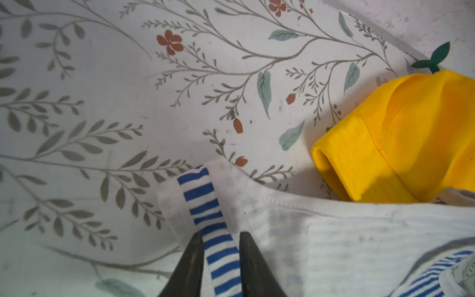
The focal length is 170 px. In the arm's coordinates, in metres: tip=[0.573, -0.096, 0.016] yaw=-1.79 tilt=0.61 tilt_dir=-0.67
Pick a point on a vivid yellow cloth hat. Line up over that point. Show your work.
Vivid yellow cloth hat: at (411, 133)
Going straight down, the gripper lands at: (216, 233)
Error right in the picture ≈ 0.157 m
Error up in the picture ≈ 0.063 m
Picture right, in the arm's axes = (cos(yaw), sin(yaw)) = (cos(-1.79), sin(-1.79)) = (-0.217, -0.976)
Picture up, in the arm's axes = (-sin(yaw), cos(yaw)) = (0.976, -0.217)
Move = error right × picture right + error up × picture up = 0.157 × (-0.217, -0.976) + 0.063 × (0.976, -0.217) = (0.027, -0.167) m
Target = tip + move = (0.573, -0.096) + (0.027, -0.167) = (0.600, -0.263) m
Length of the move = √(0.027² + (-0.167)²) = 0.169 m
Already lined up (within 0.02 m)? 0.169 ≥ 0.02, so no
